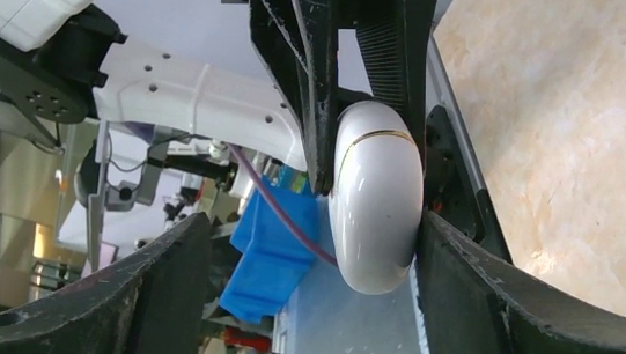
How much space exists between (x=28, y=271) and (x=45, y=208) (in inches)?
23.30

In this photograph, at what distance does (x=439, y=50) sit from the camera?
63.3 centimetres

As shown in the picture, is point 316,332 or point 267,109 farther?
point 316,332

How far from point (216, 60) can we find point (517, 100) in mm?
482

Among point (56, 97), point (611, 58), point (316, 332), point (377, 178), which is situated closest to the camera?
point (377, 178)

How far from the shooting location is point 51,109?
16.51 inches

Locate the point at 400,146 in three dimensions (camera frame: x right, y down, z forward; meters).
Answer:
(0.023, -0.008, 0.130)

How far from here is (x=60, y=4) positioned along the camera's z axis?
33.6 cm

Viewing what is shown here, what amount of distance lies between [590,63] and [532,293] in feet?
1.116

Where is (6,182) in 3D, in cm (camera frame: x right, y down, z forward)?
(-257.5, 3.9, 425.3)

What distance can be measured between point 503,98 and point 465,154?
0.219 feet

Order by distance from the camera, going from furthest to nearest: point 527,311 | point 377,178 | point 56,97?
point 56,97 > point 377,178 > point 527,311

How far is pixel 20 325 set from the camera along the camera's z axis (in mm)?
69

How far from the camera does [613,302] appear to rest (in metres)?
0.290

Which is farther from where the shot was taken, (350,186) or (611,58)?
(611,58)

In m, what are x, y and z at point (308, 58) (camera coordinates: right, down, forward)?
(-0.001, -0.035, 0.145)

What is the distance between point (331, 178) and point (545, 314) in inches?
3.17

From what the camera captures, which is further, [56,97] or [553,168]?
[56,97]

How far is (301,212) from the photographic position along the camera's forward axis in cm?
89.7

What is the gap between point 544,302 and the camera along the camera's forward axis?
0.273 ft

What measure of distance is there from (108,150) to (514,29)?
65.1 cm

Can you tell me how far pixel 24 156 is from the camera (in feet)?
13.839

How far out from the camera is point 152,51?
431 millimetres
